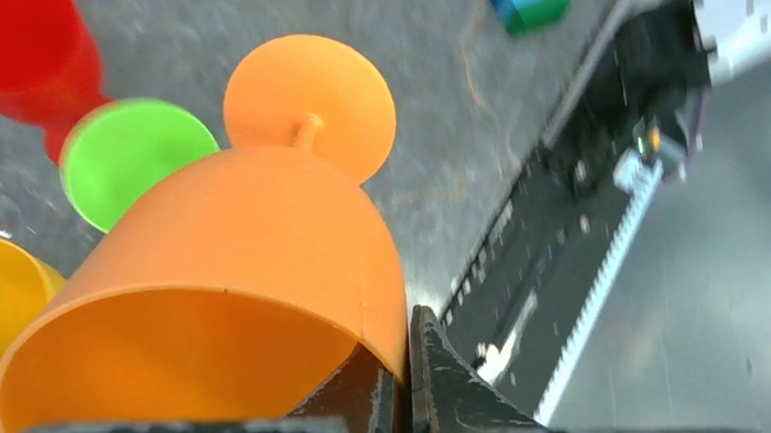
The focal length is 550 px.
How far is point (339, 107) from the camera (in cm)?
22.9
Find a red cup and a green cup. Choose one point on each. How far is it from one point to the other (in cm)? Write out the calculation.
Red cup: pixel (4, 35), depth ≈ 35.1 cm
Green cup: pixel (135, 139), depth ≈ 34.2 cm
Offset across the image ≈ 11.4 cm
Depth offset = 35.1 - 34.2 = 0.9 cm
Total distance = √(offset across the image² + depth offset²) = √(11.4² + 0.9²) = 11.4 cm
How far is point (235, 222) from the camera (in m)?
0.112
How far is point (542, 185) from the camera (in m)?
0.550
